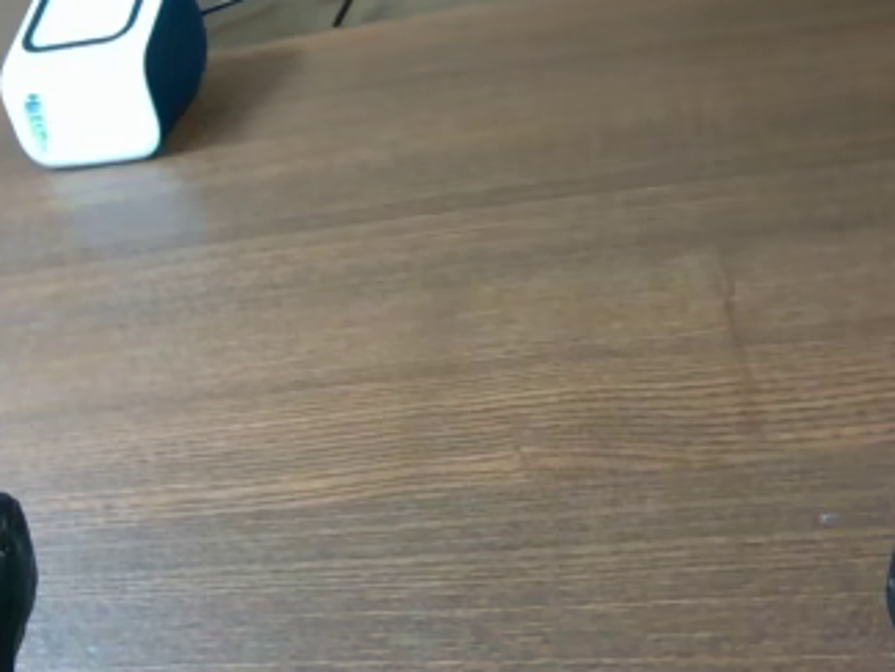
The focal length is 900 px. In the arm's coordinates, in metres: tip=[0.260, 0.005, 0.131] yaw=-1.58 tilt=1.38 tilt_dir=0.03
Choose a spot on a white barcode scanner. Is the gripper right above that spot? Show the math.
White barcode scanner: at (106, 59)
Going straight down, the gripper lands: below the picture
Error right in the picture ≈ -0.212 m
Error up in the picture ≈ 0.376 m
Picture right, in the arm's axes = (cos(yaw), sin(yaw)) = (cos(-1.58), sin(-1.58)) = (-0.009, -1.000)
Picture up, in the arm's axes = (-sin(yaw), cos(yaw)) = (1.000, -0.009)
Move = error right × picture right + error up × picture up = -0.212 × (-0.009, -1.000) + 0.376 × (1.000, -0.009) = (0.378, 0.209) m
Goal = tip + move = (0.260, 0.005) + (0.378, 0.209) = (0.638, 0.214) m
Length of the move = √(0.378² + 0.209²) = 0.432 m
Lined up (within 0.02 m)? 0.432 ≥ 0.02, so no
